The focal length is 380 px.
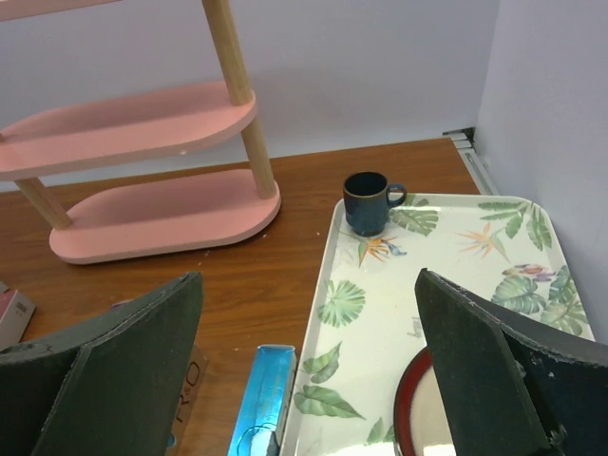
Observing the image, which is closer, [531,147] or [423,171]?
[531,147]

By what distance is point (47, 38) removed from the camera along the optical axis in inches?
24.46

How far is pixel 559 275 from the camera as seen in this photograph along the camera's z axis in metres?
0.461

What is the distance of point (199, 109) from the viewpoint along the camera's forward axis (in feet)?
1.649

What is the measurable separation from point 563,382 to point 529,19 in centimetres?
61.2

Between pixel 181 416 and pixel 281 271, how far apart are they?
8.76 inches

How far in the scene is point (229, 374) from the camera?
17.20 inches

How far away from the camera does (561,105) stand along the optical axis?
46.1 centimetres

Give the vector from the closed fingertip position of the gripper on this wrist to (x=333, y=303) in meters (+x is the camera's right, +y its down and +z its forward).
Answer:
(0.030, 0.071, 0.330)

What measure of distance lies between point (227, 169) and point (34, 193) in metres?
0.319

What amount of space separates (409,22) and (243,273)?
0.489 metres

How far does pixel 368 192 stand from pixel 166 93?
0.336 m

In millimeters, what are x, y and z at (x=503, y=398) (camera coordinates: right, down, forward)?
(43, 37, 83)

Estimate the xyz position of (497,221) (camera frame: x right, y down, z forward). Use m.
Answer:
(0.271, -0.018, 0.542)

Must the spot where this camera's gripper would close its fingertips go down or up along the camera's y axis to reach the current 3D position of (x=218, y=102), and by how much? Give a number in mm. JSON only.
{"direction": "up", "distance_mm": 199}

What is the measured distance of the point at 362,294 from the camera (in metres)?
0.483

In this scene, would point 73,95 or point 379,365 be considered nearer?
point 379,365

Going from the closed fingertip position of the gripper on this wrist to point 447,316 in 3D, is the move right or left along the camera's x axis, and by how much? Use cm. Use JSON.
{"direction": "right", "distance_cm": 4.4}

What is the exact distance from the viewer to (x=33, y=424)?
2.43 inches

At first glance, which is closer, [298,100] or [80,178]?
[298,100]

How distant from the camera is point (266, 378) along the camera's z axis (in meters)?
0.378

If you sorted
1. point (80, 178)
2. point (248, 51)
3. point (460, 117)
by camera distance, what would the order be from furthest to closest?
point (80, 178) > point (460, 117) > point (248, 51)

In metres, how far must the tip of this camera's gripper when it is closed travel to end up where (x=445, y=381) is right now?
0.061

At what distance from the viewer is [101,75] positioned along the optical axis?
665 mm

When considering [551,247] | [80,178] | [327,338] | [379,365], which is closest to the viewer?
[379,365]

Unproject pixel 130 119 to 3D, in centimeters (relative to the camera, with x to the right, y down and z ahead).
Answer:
(-25.0, -15.9, 51.3)

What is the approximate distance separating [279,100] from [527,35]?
0.411m
